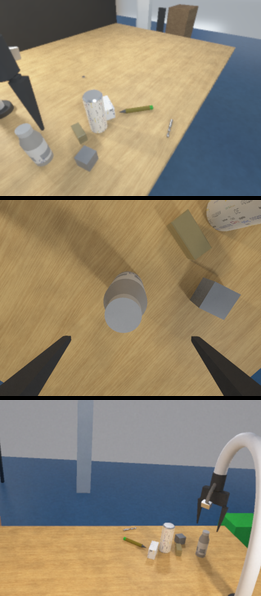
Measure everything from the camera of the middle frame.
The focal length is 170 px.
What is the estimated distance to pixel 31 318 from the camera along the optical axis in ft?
0.90

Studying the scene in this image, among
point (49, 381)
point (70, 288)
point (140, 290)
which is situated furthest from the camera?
point (49, 381)

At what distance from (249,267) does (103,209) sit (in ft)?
0.73

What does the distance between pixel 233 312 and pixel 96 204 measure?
255 millimetres

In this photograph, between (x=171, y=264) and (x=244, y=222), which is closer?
(x=244, y=222)

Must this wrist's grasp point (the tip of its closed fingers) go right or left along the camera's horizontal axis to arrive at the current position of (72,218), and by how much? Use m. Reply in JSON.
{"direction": "left", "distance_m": 0.079}

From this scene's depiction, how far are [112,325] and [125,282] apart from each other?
0.05 m

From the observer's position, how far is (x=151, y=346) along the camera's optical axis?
0.28 metres

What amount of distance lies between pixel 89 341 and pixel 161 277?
0.508 feet

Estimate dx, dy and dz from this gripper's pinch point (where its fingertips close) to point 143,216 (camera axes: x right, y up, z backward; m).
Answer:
(0.017, 0.140, -0.104)

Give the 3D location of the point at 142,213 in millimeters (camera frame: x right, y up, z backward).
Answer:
(17, 114, -232)

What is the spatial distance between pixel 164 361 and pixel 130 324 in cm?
18.1

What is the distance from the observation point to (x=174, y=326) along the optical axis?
27.4 cm

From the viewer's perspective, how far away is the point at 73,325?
0.905ft

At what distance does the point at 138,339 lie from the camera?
28.0 centimetres

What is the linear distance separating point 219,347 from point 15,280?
1.103 feet

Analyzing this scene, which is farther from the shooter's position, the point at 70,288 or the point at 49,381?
the point at 49,381

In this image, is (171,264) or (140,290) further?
(171,264)

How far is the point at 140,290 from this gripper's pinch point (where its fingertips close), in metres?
0.05

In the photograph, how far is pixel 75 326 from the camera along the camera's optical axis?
0.906 feet

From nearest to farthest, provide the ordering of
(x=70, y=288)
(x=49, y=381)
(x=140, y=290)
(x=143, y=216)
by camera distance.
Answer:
1. (x=140, y=290)
2. (x=143, y=216)
3. (x=70, y=288)
4. (x=49, y=381)

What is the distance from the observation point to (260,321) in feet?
0.88

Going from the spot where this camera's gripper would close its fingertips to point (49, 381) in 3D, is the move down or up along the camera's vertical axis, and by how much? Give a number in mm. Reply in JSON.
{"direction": "down", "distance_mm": 117}

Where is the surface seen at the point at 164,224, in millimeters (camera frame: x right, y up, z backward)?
(46, 100, -236)

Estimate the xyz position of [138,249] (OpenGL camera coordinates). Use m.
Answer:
(0.011, 0.068, -0.245)

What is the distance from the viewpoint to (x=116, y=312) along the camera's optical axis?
0.14 meters

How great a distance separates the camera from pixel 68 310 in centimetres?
27.0
